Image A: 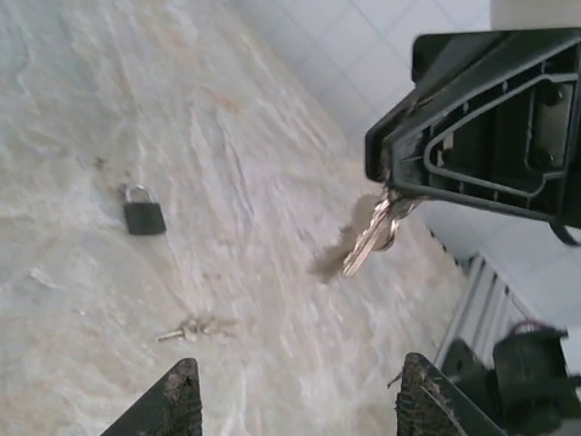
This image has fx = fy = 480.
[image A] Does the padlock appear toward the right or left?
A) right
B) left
B)
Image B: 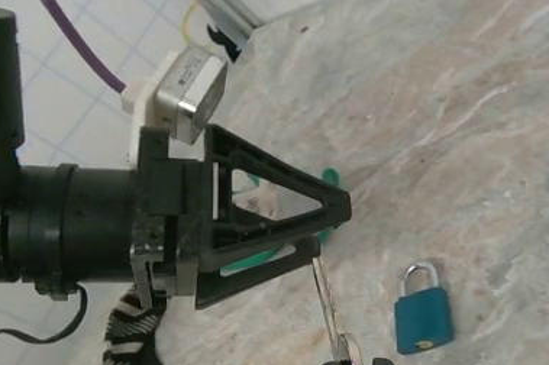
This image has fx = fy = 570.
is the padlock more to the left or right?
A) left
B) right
B)
